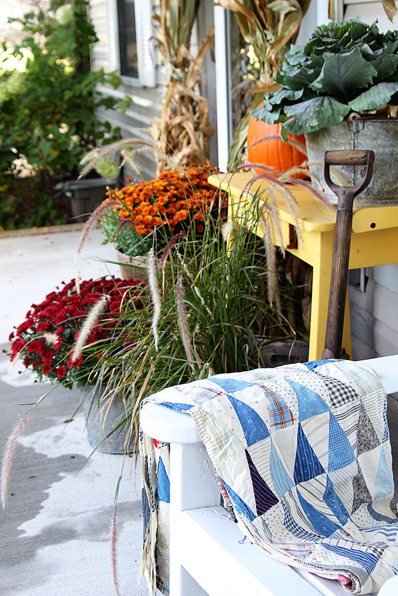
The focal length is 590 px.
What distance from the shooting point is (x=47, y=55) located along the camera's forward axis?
5.87m

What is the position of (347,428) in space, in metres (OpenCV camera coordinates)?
(0.27, 0.24, 1.07)

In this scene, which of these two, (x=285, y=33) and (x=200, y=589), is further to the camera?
(x=285, y=33)

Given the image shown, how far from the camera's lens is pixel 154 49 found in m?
4.65

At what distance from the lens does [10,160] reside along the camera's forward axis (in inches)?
211

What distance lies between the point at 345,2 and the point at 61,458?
190 cm

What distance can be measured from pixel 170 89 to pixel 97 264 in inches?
53.8

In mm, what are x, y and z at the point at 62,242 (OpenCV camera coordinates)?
(-1151, -465, 4952)

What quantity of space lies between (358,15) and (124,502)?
183 centimetres

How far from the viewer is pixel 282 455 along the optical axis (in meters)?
1.02

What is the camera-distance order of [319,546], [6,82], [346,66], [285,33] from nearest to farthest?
[319,546], [346,66], [285,33], [6,82]

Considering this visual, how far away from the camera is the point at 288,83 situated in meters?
1.52

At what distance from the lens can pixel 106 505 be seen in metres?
1.80

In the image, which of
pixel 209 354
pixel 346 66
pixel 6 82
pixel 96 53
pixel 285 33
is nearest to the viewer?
pixel 346 66

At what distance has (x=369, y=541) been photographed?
3.37ft

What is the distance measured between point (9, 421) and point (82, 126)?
4.52m

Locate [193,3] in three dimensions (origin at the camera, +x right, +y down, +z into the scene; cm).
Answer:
(-3, -179, 358)

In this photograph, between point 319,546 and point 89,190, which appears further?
point 89,190

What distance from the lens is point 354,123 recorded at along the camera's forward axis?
1.44 meters

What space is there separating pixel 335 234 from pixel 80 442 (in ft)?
4.07

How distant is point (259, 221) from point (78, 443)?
1.07 metres

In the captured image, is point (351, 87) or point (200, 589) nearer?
point (200, 589)

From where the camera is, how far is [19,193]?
5.74 metres
